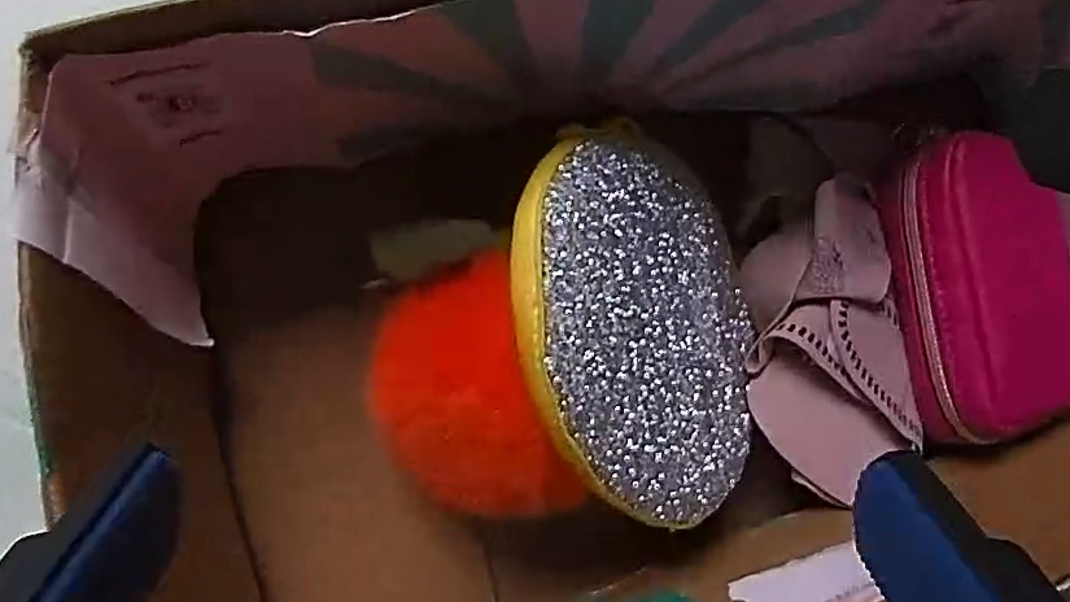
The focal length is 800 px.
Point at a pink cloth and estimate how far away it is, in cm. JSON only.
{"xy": [821, 367], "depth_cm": 22.0}
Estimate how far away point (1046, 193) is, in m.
0.220
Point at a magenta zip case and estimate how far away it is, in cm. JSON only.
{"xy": [990, 289], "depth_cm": 20.7}
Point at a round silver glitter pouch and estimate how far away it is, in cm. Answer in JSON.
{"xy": [640, 328], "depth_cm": 18.3}
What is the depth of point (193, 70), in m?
0.166
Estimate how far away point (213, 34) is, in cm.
15.8
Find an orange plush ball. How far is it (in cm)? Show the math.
Location: (451, 400)
Opposite edges: (421, 283), (503, 517)
Span in the image = sqrt((503 - 421)^2 + (517 - 283)^2) = 248 px
Real span: about 6.0 cm
Distance = focal length * real span / span in the image = 800 * 6.0 / 248 = 19.4 cm
